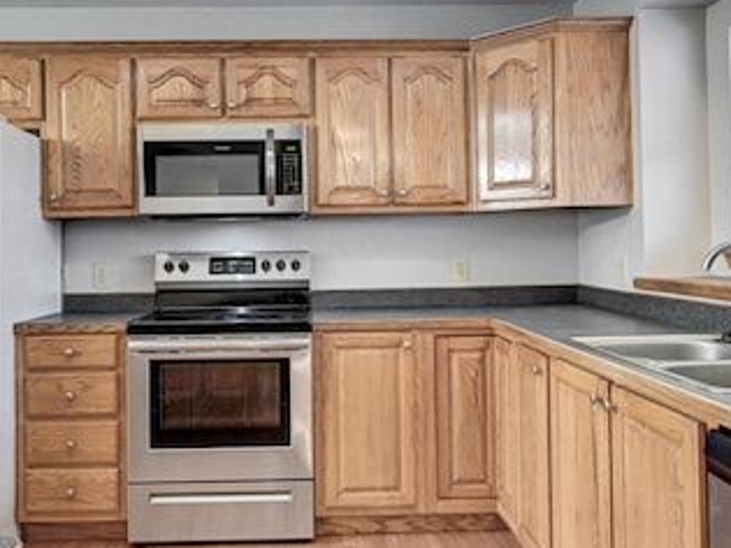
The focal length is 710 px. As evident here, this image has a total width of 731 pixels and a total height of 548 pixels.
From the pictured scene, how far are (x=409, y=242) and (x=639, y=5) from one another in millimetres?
1469

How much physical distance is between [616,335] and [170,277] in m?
2.03

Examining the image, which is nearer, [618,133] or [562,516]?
[562,516]

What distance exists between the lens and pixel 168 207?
318 cm

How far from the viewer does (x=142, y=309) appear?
3.42m

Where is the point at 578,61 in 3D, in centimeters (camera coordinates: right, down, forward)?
(88, -89, 296)

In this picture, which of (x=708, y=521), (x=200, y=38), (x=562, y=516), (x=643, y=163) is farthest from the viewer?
(x=200, y=38)

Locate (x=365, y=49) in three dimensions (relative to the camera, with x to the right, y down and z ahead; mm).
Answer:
(-4, -1040, 3226)

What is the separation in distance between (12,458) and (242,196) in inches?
57.1

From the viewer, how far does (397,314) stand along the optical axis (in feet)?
10.5

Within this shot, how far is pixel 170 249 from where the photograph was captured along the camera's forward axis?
11.4 ft

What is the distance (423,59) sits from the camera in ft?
10.7

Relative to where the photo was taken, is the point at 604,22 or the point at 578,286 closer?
the point at 604,22

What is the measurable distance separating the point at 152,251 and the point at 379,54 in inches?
57.7

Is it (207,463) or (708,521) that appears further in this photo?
(207,463)

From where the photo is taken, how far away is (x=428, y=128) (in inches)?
129

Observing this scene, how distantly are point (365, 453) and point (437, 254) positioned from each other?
1105 millimetres

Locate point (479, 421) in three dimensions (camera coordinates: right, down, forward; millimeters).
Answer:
(473, 614, 3051)

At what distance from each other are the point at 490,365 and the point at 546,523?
78cm

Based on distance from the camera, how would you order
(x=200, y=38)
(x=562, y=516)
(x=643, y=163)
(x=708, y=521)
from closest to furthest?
(x=708, y=521)
(x=562, y=516)
(x=643, y=163)
(x=200, y=38)

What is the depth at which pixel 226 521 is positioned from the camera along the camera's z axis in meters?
2.93

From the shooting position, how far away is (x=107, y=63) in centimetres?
314

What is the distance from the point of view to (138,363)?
2889mm
